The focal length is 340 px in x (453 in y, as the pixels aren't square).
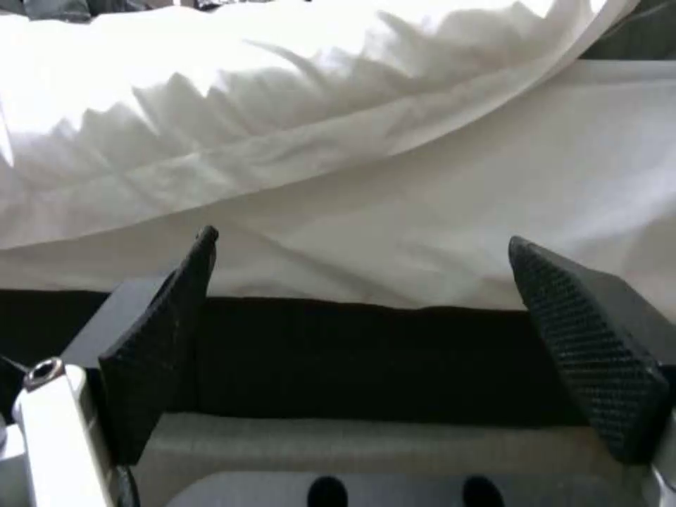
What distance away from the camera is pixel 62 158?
309 millimetres

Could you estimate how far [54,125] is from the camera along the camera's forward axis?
1.007 feet

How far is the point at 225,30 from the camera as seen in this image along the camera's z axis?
320mm

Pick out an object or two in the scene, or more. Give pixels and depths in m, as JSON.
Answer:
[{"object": "white bed sheet", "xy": [353, 177], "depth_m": 0.338}]

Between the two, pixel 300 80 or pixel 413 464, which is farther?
pixel 413 464

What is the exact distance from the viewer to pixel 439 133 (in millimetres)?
325

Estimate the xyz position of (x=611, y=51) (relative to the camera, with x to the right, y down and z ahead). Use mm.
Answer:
(289, -161, 359)

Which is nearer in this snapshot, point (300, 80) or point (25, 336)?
point (300, 80)

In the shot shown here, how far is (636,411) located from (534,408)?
0.440 m

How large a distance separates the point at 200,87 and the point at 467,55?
0.790 feet

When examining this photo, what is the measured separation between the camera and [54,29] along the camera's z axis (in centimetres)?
33.9

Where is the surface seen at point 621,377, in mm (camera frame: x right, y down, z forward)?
(63, 21, 76)

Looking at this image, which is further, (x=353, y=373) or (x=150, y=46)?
(x=353, y=373)

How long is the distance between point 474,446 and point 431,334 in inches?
5.40

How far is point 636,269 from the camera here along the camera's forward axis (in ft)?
1.165

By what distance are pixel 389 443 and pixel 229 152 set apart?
0.321 meters

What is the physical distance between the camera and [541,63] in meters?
0.320

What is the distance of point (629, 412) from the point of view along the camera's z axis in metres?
0.074
